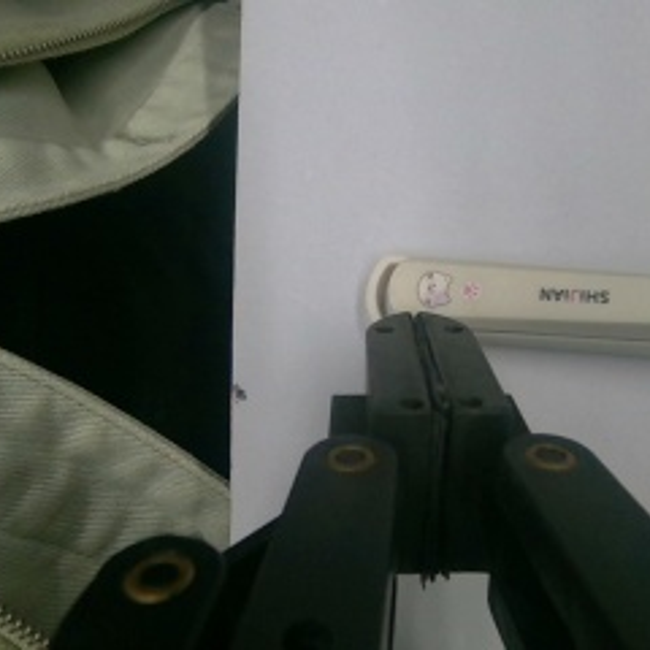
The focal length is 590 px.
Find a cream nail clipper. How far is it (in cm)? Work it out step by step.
Position in the image: (567, 307)
Edge pixels: (563, 349), (570, 270)
Size in the image = sqrt((570 - 563)**2 + (349 - 270)**2) = 79 px
Actual size ~ 1.5 cm
Depth = focal length * actual size / size in the image = 590 * 1.5 / 79 = 11.2 cm
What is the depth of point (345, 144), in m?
0.129
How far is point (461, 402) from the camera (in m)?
0.076
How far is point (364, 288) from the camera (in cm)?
12.1
